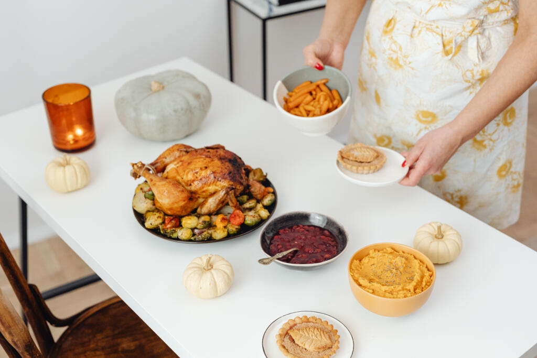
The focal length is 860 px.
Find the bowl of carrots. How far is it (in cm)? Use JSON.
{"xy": [313, 98], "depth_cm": 190.2}
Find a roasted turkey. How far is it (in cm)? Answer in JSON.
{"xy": [197, 179], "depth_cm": 173.2}
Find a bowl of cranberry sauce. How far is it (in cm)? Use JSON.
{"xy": [304, 238], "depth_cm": 167.5}
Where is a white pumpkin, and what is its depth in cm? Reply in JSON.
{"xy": [163, 105], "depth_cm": 197.5}
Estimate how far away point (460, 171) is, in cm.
204.7
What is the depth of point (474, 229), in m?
1.76
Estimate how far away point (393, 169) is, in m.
1.81
